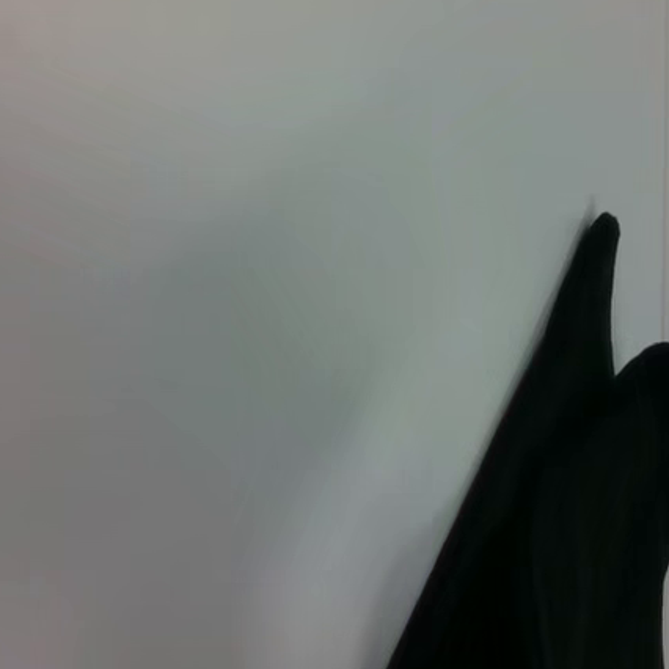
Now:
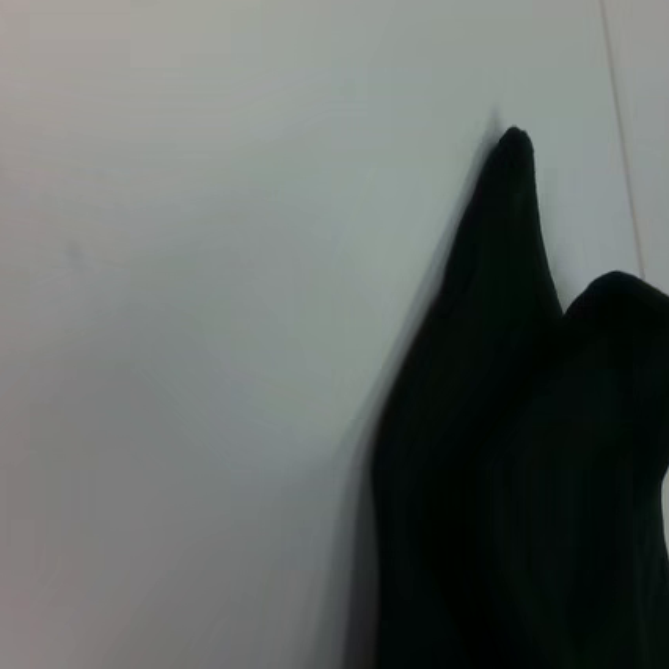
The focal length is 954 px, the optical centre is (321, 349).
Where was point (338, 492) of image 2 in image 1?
[469, 487]
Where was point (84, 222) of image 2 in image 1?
[380, 250]
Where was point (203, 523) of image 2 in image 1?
[402, 488]
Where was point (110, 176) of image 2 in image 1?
[396, 220]
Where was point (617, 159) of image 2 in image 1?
[659, 249]
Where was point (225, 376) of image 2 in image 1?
[427, 379]
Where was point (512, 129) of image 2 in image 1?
[605, 214]
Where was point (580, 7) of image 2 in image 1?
[652, 118]
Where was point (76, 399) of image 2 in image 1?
[359, 377]
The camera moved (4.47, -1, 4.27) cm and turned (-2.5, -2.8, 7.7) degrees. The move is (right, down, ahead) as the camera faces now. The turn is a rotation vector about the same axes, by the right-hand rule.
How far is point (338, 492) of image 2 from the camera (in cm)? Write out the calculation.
Match in image 1: (469, 487)
Lens distortion: small
Corrected for the turn = (469, 487) rotated by (2.5, 2.8, -7.7) degrees = (531, 422)
Shift in x = 531 - 338 = 193 px
Pixels from centre = 531 - 321 = 210 px
Depth = (focal length * move right - pixels from centre * move ahead) / shift = (954 * 4.47 - 210 * 4.27) / 193 = (4264.38 - 896.7) / 193 = 3367.68 / 193 = 17.4 cm
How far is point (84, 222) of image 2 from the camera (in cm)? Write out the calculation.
Match in image 1: (380, 250)
Lens distortion: small
Corrected for the turn = (380, 250) rotated by (2.5, 2.8, -7.7) degrees = (411, 197)
Shift in x = 411 - 84 = 327 px
Pixels from centre = 411 - 321 = 90 px
Depth = (focal length * move right - pixels from centre * move ahead) / shift = (954 * 4.47 - 90 * 4.27) / 327 = (4264.38 - 384.3) / 327 = 3880.08 / 327 = 11.9 cm
